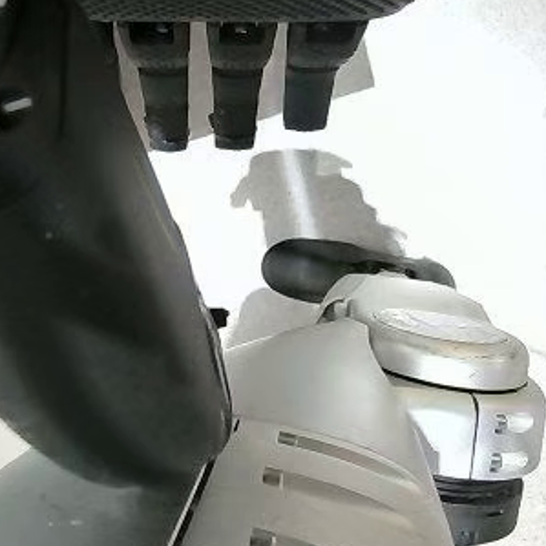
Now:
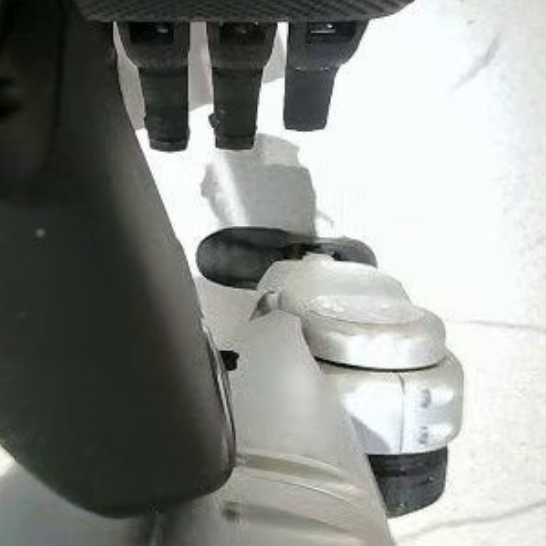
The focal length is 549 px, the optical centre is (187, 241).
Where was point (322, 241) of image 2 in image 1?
[398, 261]
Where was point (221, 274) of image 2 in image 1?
[288, 286]
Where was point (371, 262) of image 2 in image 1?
[449, 283]
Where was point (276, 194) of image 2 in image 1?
[347, 208]
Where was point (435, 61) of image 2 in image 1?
[533, 80]
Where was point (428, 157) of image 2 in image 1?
[518, 181]
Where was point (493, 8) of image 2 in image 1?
out of view
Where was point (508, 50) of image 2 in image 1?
out of view
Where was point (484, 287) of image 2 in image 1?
out of view
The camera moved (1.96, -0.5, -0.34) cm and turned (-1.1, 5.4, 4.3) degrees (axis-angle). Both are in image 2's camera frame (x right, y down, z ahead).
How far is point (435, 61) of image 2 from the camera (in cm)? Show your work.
Match in image 1: (533, 80)
Lens distortion: small
With the camera's turn undone = (533, 80) rotated by (1.1, -5.4, -4.3) degrees = (454, 55)
Disparity in x = 454 − 435 = 19 px
Pixels from centre = 454 − 187 = 267 px
Depth = (focal length × move right − pixels from centre × move ahead) ÷ disparity = (549 × 1.96 − 267 × (-0.34)) ÷ 19 = (1076.04 − (-90.78)) ÷ 19 = 1166.82 ÷ 19 = 61.4 cm
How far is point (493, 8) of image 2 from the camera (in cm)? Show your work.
Match in image 1: out of view, so can't triangulate
Depth by eye ≈ 59.1 cm
